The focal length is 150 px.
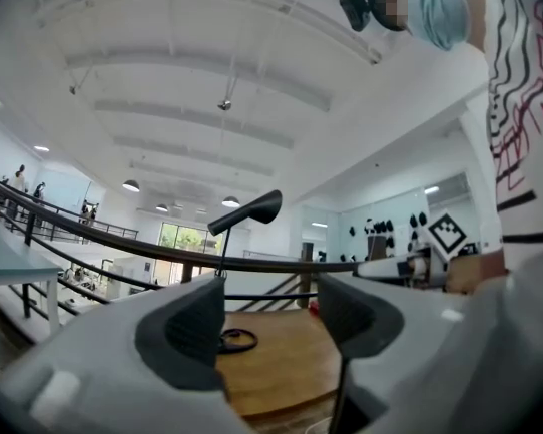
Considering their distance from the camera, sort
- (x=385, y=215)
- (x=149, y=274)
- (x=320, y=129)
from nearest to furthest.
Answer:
1. (x=320, y=129)
2. (x=385, y=215)
3. (x=149, y=274)

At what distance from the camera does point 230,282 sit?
7.089 ft

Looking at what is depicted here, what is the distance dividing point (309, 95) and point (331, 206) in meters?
3.10

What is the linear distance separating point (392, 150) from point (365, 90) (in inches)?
43.43

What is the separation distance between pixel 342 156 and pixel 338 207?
8.610 ft

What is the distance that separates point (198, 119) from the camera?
2.87m

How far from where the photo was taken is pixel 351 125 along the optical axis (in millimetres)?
1868

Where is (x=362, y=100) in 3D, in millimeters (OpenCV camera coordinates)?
(1358, -1676, 1658)

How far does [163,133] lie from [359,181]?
5.55 metres

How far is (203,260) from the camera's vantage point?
807 millimetres

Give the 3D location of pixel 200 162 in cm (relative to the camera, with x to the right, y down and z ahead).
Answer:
(-233.3, -176.3, 448.3)

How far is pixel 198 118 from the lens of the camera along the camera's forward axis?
2873mm

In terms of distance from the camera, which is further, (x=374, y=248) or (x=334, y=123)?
(x=334, y=123)

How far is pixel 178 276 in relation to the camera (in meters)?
6.67

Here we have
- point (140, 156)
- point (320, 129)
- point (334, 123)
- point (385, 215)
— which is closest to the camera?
point (334, 123)

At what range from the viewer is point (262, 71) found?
1.72m

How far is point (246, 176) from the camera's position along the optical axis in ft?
17.22

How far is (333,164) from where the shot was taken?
2213 mm

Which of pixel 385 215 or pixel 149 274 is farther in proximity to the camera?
pixel 149 274

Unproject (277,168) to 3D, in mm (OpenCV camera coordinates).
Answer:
(187, -1577, 4779)

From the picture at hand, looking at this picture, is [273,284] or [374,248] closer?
[374,248]

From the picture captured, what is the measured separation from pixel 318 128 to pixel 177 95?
304.3cm

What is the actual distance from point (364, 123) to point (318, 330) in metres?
2.30
